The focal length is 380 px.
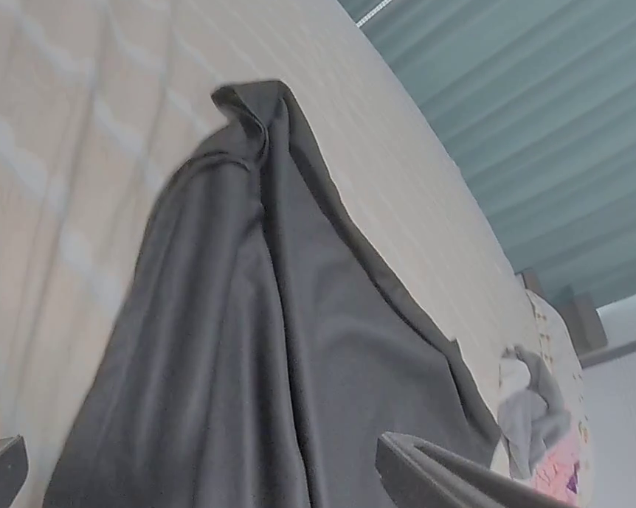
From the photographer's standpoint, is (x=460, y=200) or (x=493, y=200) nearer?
(x=460, y=200)

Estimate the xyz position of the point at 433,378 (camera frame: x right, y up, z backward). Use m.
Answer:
(0.122, -0.125, -0.392)

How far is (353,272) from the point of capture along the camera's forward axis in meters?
0.355

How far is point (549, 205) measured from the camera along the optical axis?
5.363 ft

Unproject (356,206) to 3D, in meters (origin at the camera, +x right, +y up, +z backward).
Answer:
(0.043, 0.051, -0.430)

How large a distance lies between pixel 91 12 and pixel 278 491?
34.0 cm

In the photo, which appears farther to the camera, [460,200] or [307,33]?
[460,200]

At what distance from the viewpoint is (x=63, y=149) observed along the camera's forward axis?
16.3cm

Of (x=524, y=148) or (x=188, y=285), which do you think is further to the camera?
(x=524, y=148)

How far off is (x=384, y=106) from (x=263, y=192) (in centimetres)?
60.8

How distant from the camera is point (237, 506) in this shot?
16.8cm

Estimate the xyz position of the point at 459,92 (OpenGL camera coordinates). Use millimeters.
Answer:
(579, 622, -1471)

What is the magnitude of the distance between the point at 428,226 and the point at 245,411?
20.33 inches

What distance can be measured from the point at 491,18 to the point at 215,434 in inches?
63.90

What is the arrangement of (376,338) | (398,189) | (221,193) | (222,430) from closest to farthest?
(222,430) < (221,193) < (376,338) < (398,189)

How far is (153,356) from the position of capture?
16.3cm

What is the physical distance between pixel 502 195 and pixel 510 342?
0.974m

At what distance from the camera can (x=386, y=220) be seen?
48.9cm

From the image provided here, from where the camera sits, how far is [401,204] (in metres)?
0.568

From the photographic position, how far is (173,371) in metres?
0.168

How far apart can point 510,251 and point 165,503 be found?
1937 mm

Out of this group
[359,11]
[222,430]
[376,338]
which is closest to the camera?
[222,430]

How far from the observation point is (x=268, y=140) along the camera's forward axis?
0.297m
